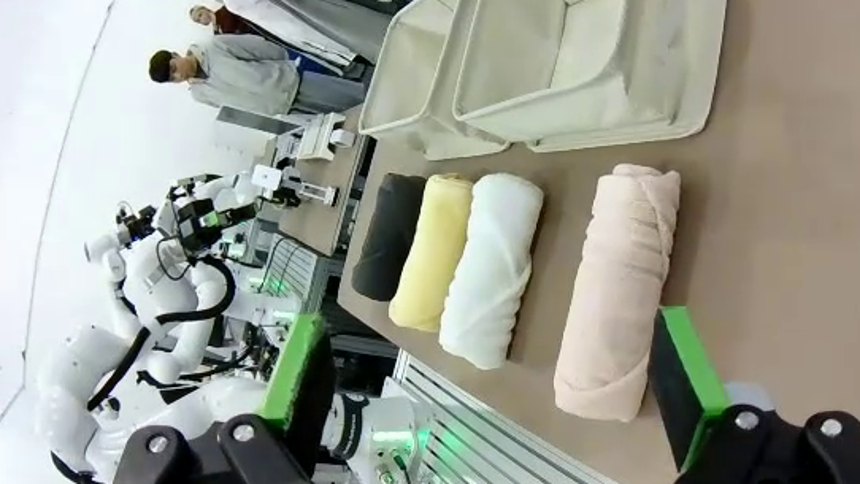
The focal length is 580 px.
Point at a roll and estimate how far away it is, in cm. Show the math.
Position in the image: (492, 272)
Edges: (470, 361), (515, 176)
Apparent span = sqrt((515 - 470)**2 + (361 - 176)**2) = 190 px
Real span ~ 20.7 cm
Depth = focal length * real span / apparent span = 580 * 20.7 / 190 = 63.2 cm
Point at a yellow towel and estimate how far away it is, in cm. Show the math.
Position in the image: (418, 303)
Edges: (411, 327), (456, 177)
Apparent span = sqrt((456 - 411)**2 + (327 - 177)**2) = 157 px
Real span ~ 20.9 cm
Depth = focal length * real span / apparent span = 580 * 20.9 / 157 = 77.2 cm
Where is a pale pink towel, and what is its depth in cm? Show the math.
Position in the image: (630, 235)
Edges: (592, 418), (641, 168)
Apparent span = sqrt((641 - 592)**2 + (418 - 168)**2) = 255 px
Real span ~ 21.0 cm
Depth = focal length * real span / apparent span = 580 * 21.0 / 255 = 47.8 cm
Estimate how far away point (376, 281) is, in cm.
89.9
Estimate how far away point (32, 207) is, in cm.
384.4
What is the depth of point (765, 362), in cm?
38.2
